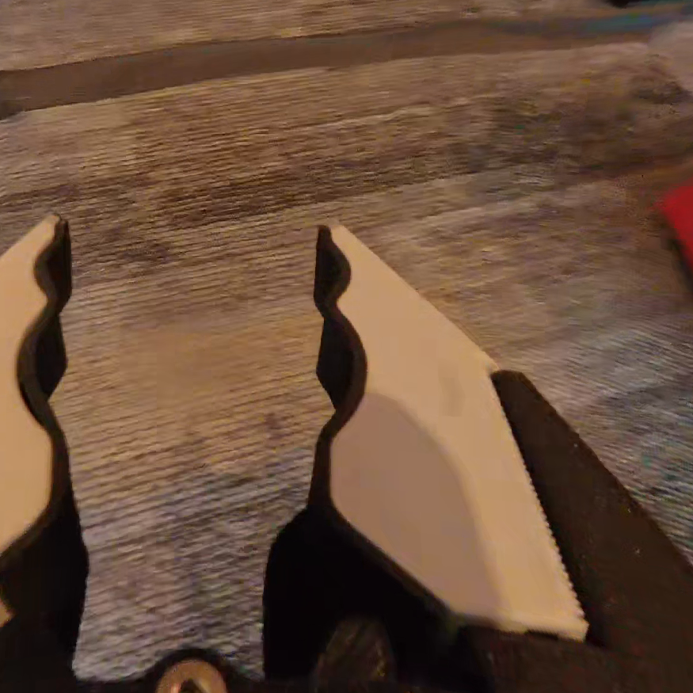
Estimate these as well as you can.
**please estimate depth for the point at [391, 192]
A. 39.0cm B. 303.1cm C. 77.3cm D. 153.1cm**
C

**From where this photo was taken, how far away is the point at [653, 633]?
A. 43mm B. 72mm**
B

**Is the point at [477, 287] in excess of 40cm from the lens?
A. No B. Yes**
B

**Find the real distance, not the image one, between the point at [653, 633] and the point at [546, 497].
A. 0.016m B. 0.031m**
A

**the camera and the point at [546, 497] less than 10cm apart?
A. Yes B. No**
A

